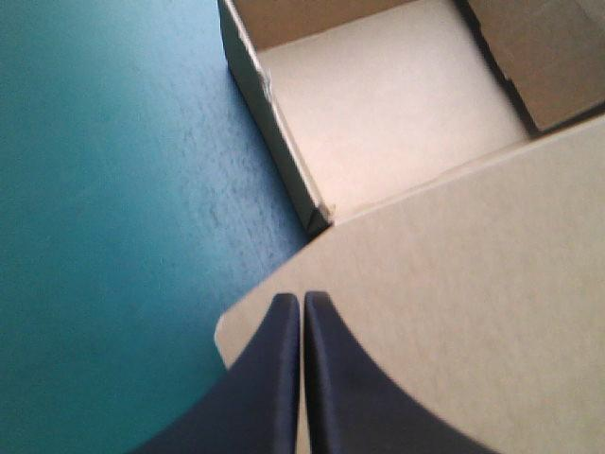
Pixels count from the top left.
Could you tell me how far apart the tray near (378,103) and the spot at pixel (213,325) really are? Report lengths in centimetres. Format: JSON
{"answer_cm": 24.8}
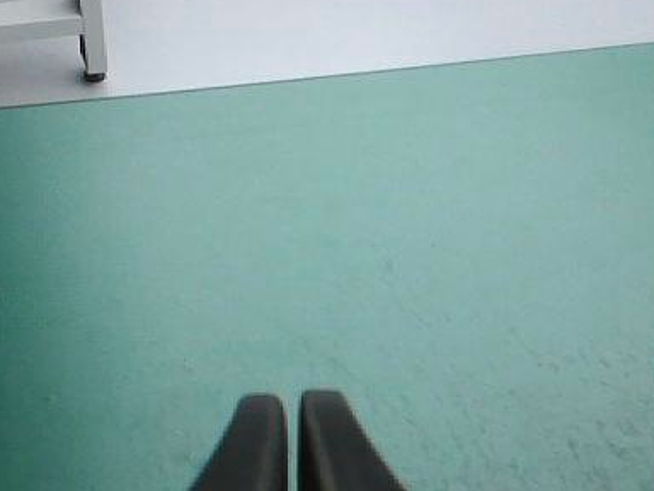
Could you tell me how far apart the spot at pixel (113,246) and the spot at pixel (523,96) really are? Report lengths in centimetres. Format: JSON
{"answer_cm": 33.1}
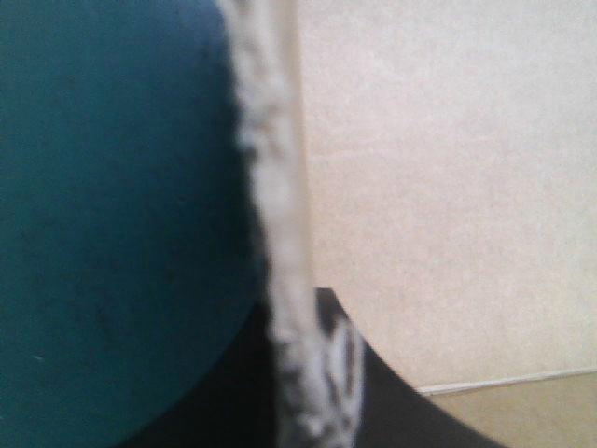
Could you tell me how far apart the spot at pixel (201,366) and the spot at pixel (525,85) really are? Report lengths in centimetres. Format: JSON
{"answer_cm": 14.8}
